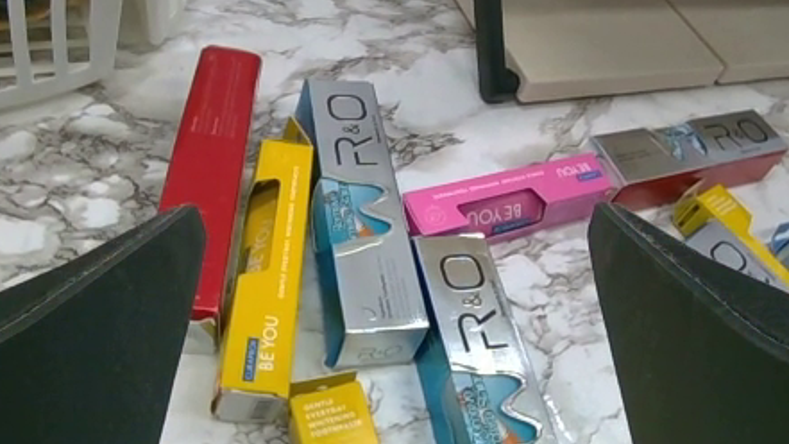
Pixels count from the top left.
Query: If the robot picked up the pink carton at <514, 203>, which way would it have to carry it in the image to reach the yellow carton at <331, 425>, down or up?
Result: down
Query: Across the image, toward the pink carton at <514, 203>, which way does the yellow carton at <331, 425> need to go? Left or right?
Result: right
